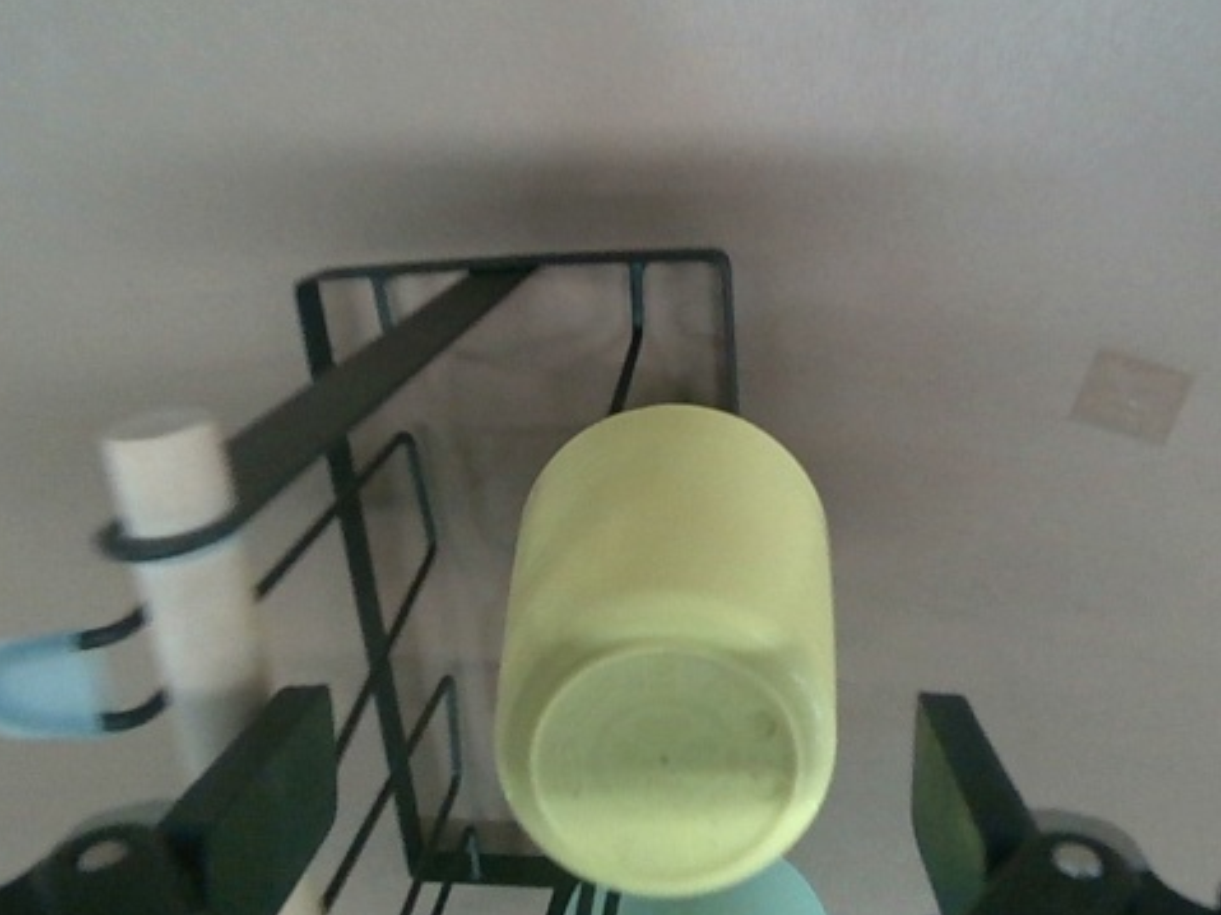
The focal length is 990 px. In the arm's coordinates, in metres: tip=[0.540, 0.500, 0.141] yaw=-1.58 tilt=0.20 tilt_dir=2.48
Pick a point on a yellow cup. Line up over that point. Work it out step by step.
Yellow cup: at (671, 633)
Where the gripper would land: (634, 714)
Offset right in the image: about 0.008 m
Offset up in the image: about 0.019 m
Image right, in the arm's axes = (cos(yaw), sin(yaw)) = (cos(-1.58), sin(-1.58)) = (-0.009, -1.000)
Image up, in the arm's axes = (-sin(yaw), cos(yaw)) = (1.000, -0.009)
Move = offset right * image right + offset up * image up = 0.008 * (-0.009, -1.000) + 0.019 * (1.000, -0.009) = (0.019, -0.008) m
Target = tip + move = (0.540, 0.500) + (0.019, -0.008) = (0.559, 0.492) m
Distance to move = sqrt(0.019^2 + (-0.008)^2) = 0.021 m
Already lined up (within 0.02 m)? 0.021 >= 0.02, so no
